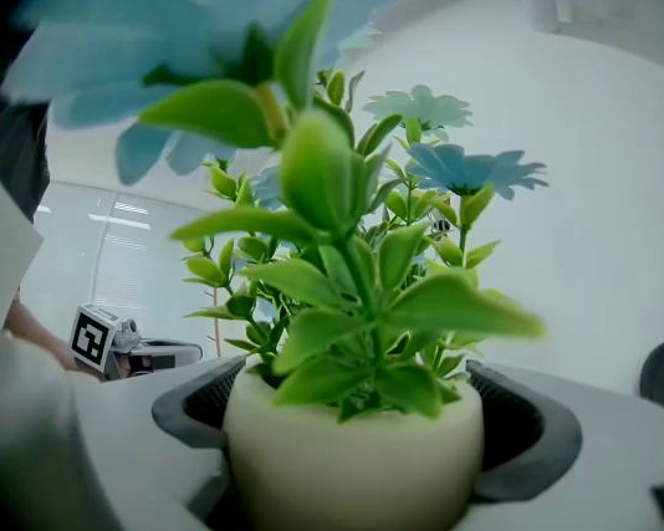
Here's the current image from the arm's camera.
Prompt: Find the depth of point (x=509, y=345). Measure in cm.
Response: 27.1 centimetres

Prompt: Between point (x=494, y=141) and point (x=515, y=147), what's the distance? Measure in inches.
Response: 2.4 inches

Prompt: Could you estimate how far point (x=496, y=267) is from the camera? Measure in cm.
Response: 31.9 centimetres

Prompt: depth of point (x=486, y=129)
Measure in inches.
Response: 13.4 inches

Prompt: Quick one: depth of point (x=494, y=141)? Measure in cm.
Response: 32.5 centimetres

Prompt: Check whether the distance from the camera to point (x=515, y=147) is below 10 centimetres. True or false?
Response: False

